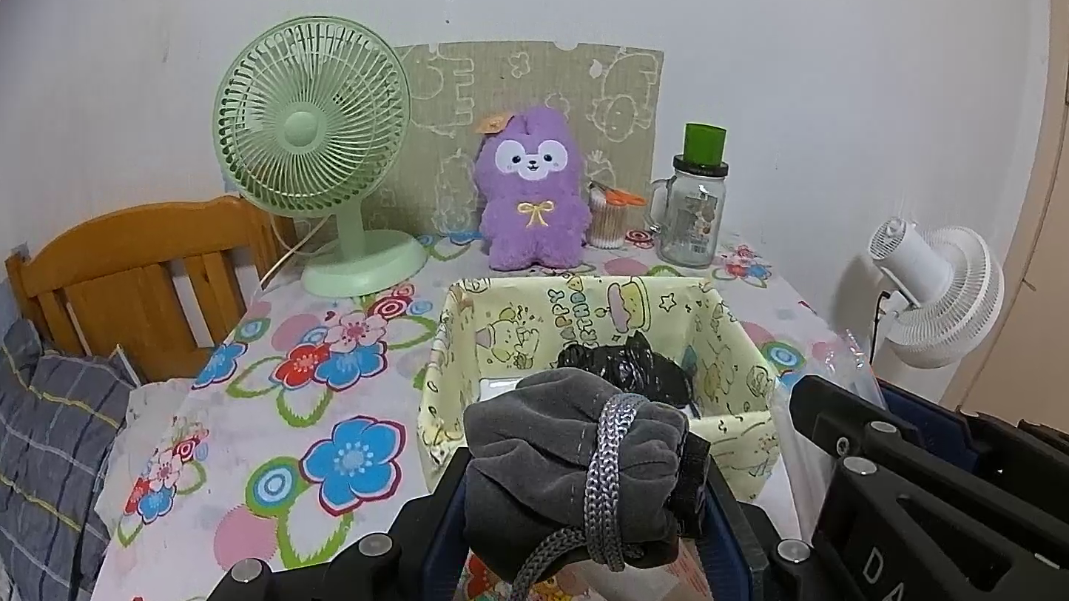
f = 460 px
Reading the photo row by row from the bottom, which of the green desk fan at [311, 106] or the white fan at [944, 306] would you reach first? Answer: the white fan
To bring the white fan at [944, 306] toward the purple plush, should the gripper drag it leftward in the image? Answer: yes
In the camera image, which way does the gripper travel when it goes straight from the purple plush over to the white fan at [944, 306]: right or left? Answer: right
Scanning the photo from top to bottom, which of the green desk fan at [311, 106] or the white fan at [944, 306] would you reach last? Answer: the white fan
If someone who confuses left with right were asked to point at the object on the right here, which would they point at, the green lid or the green desk fan at [311, 106]? Answer: the green desk fan
Does `assert z(the green desk fan at [311, 106]) <= z(the purple plush)` pass, with z the distance along the camera's optical axis? Answer: yes
